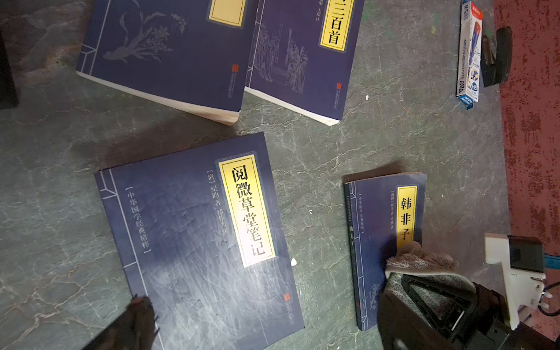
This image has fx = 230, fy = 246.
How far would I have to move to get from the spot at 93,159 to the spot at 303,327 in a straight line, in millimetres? Roughly 235 mm.
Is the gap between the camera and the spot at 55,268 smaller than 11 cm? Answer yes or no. No.
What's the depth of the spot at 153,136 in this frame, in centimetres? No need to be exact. Roughly 20 cm from the viewpoint.
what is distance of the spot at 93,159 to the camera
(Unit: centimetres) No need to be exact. 18 cm.
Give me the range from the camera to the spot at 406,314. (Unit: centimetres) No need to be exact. Approximately 8 cm.
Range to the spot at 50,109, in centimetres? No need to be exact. It's about 17 cm away.
